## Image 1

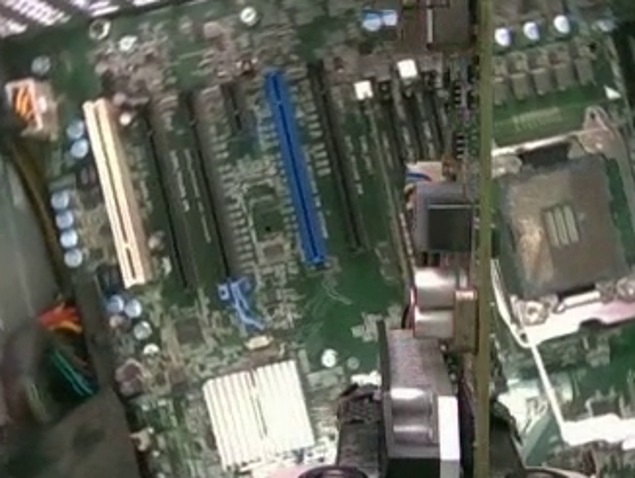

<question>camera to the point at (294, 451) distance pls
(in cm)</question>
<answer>36.7 centimeters</answer>
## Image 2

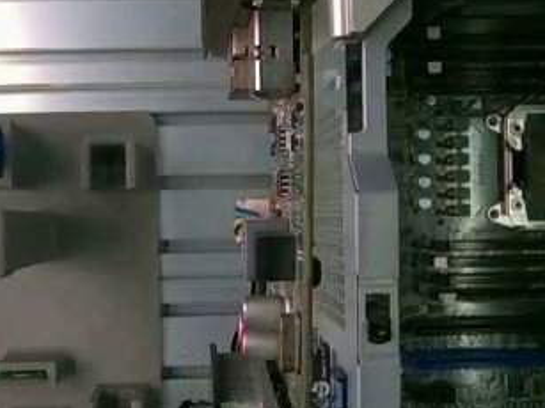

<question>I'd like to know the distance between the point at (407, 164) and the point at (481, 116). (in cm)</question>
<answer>5.4 centimeters</answer>
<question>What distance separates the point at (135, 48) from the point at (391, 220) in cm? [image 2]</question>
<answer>23.1 centimeters</answer>
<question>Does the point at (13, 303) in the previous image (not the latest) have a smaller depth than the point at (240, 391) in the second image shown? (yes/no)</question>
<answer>no</answer>
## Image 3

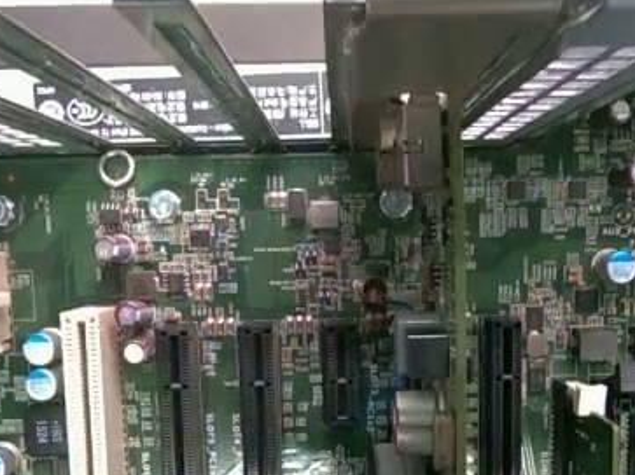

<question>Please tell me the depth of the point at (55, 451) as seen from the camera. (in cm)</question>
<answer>17.5 centimeters</answer>
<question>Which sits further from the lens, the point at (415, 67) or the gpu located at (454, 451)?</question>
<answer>the gpu located at (454, 451)</answer>
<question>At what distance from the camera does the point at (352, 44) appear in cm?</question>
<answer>8.6 centimeters</answer>
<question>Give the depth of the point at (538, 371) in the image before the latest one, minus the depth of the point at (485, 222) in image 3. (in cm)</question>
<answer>26.1 centimeters</answer>
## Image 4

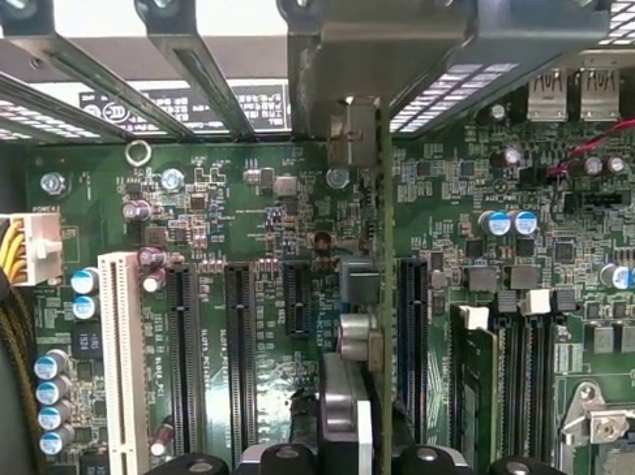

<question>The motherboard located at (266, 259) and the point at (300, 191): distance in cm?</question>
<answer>2.7 centimeters</answer>
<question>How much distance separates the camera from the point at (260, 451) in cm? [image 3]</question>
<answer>17.6 centimeters</answer>
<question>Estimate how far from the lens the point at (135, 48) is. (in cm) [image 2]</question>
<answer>43.4 centimeters</answer>
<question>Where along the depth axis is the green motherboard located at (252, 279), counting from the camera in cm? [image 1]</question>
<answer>36.7 centimeters</answer>
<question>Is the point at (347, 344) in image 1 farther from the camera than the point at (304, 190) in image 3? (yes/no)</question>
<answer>yes</answer>
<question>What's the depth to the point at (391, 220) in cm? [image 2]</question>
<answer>27.6 centimeters</answer>
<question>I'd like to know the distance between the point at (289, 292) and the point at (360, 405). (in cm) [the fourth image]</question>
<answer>7.2 centimeters</answer>
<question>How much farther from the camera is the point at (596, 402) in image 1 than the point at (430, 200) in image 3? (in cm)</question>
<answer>18.5 centimeters</answer>
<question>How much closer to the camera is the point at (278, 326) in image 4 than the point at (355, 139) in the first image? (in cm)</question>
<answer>17.2 centimeters</answer>
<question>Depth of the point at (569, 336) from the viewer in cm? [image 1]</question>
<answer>35.5 centimeters</answer>
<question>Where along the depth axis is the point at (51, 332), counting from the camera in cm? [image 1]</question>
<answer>33.0 centimeters</answer>
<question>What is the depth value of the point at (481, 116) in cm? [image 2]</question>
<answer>43.6 centimeters</answer>
